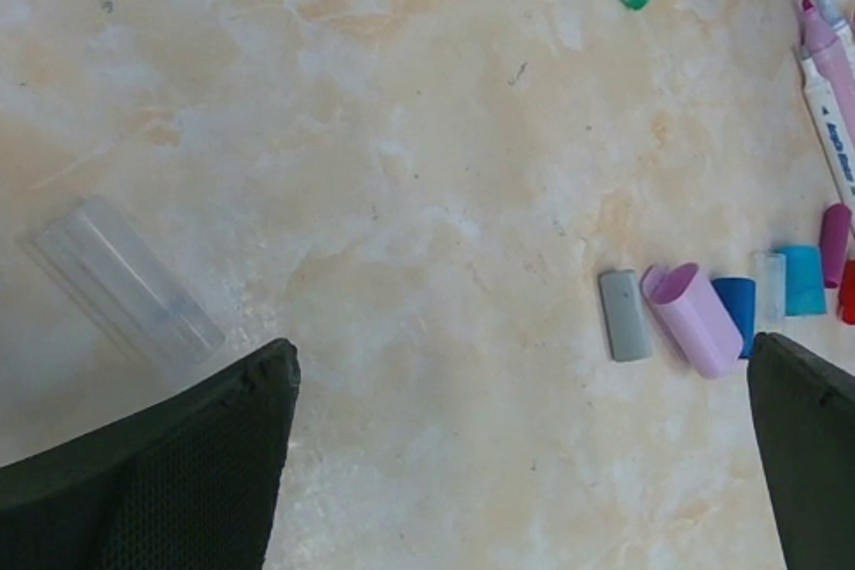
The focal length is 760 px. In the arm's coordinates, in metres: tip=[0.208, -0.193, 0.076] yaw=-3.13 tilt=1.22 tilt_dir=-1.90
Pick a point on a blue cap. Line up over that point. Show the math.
Blue cap: pixel (801, 256)
Where the gripper would land: (362, 370)
Gap right in the picture: about 0.209 m
Gap up in the picture: about 0.059 m
Picture right, in the arm's axes = (cos(yaw), sin(yaw)) = (cos(-3.13), sin(-3.13)) = (-1.000, -0.012)
Picture up, in the arm's axes = (-sin(yaw), cos(yaw)) = (0.012, -1.000)
Move = gap right * picture right + gap up * picture up = 0.209 * (-1.000, -0.012) + 0.059 * (0.012, -1.000) = (-0.208, -0.062) m
Goal = tip + move = (0.208, -0.193) + (-0.208, -0.062) = (0.000, -0.255) m
Distance to move = sqrt((-0.208)^2 + (-0.062)^2) = 0.217 m
Lined up before moving (within 0.02 m)? 0.217 >= 0.02, so no
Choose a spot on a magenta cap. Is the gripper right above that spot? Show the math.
Magenta cap: pixel (838, 215)
Where the gripper would land: (362, 370)
Gap right in the picture: about 0.253 m
Gap up in the picture: about 0.086 m
Picture right, in the arm's axes = (cos(yaw), sin(yaw)) = (cos(-3.13), sin(-3.13)) = (-1.000, -0.012)
Picture up, in the arm's axes = (-sin(yaw), cos(yaw)) = (0.012, -1.000)
Move = gap right * picture right + gap up * picture up = 0.253 * (-1.000, -0.012) + 0.086 * (0.012, -1.000) = (-0.252, -0.089) m
Goal = tip + move = (0.208, -0.193) + (-0.252, -0.089) = (-0.044, -0.282) m
Distance to move = sqrt((-0.252)^2 + (-0.089)^2) = 0.267 m
Lined up (within 0.02 m)? 0.267 >= 0.02, so no
